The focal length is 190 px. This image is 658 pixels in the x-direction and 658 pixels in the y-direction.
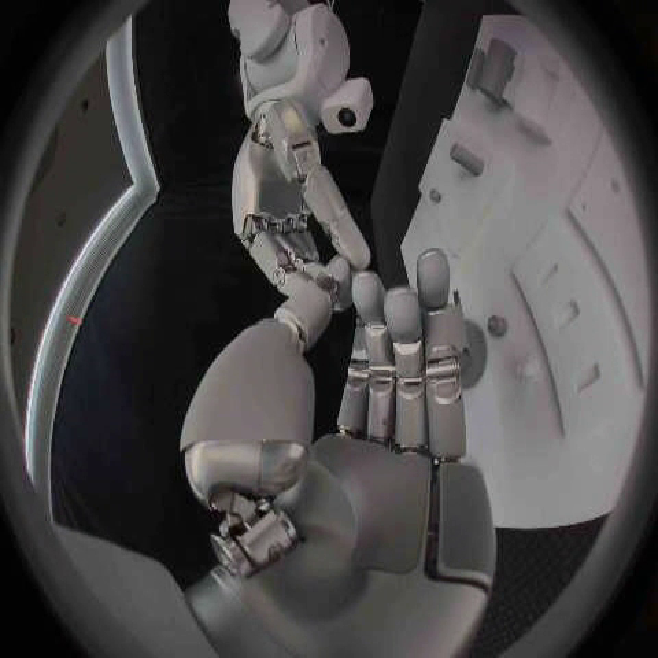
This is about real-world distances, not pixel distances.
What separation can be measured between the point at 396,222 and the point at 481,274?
0.991 feet

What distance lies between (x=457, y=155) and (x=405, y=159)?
292 millimetres

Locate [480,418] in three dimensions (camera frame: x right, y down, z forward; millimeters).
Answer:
(146, 70, 139)

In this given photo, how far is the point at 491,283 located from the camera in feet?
0.46

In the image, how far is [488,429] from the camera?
0.13 meters

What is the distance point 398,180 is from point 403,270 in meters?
0.21

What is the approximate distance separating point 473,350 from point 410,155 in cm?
36.9

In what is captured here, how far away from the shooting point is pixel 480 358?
14.5 centimetres

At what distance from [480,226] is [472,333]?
0.304 ft

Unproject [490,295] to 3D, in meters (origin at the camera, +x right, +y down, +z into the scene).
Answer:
(0.156, -0.027, 0.142)

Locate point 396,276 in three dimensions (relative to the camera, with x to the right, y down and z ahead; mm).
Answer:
(146, -96, 395)

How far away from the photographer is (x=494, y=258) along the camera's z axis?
135mm

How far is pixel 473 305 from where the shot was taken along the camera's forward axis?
165mm

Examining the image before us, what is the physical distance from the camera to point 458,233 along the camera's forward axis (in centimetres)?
18.3

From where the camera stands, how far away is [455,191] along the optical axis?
0.570 ft

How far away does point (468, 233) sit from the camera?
16.7cm

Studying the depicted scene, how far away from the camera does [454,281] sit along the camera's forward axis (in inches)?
7.83
